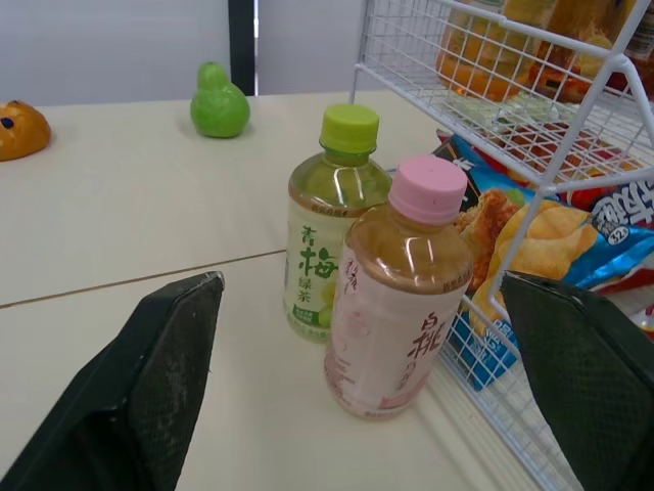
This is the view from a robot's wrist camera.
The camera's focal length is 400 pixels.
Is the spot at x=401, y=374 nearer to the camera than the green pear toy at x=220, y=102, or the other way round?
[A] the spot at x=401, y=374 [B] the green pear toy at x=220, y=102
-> A
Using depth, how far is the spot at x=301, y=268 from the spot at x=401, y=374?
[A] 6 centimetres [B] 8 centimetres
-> B
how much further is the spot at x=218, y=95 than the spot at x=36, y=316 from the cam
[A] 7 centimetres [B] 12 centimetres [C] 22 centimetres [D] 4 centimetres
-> C
